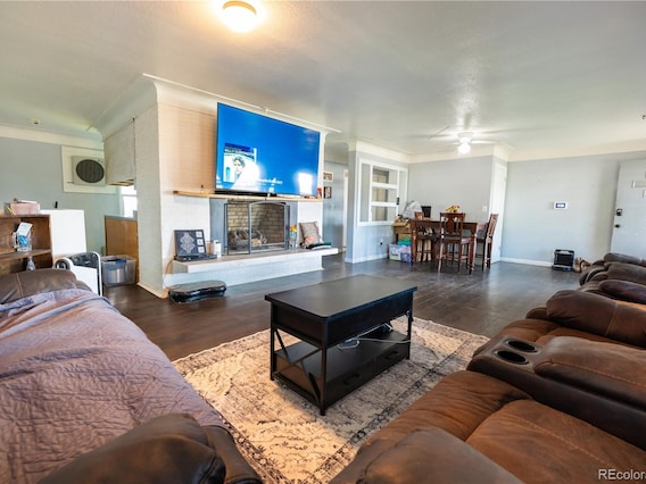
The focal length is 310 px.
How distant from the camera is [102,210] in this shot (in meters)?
5.90

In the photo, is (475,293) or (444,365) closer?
(444,365)

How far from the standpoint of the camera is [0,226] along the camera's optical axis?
230cm

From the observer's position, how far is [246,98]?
3.82 m

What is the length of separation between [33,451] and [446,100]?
177 inches

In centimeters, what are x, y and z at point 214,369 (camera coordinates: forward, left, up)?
(208, 76, -89)

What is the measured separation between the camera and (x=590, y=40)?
254 cm

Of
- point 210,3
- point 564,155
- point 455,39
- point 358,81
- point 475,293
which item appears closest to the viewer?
point 210,3

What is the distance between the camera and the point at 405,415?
1.03 meters

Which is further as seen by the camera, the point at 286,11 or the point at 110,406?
the point at 286,11

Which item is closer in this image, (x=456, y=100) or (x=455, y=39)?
(x=455, y=39)

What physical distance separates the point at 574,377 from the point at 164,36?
130 inches

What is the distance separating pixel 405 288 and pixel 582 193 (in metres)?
6.19

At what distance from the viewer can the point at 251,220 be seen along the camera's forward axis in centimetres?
449

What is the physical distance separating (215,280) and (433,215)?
539 centimetres

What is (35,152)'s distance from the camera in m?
5.14

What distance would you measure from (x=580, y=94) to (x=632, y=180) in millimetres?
3291

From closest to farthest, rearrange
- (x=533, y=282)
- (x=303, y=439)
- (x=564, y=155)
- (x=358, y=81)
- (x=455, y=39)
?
(x=303, y=439), (x=455, y=39), (x=358, y=81), (x=533, y=282), (x=564, y=155)

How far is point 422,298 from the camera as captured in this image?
3977 mm

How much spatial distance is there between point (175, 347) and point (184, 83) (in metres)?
2.83

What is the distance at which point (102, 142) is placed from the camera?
5.64 m

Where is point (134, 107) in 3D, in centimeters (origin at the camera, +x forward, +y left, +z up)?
(394, 251, 179)

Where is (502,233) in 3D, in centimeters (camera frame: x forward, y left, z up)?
(729, -412, 19)
